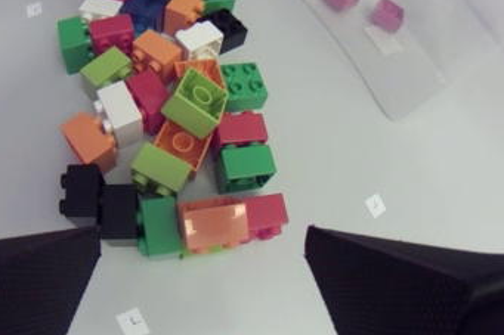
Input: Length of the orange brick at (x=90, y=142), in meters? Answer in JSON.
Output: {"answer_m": 0.040}
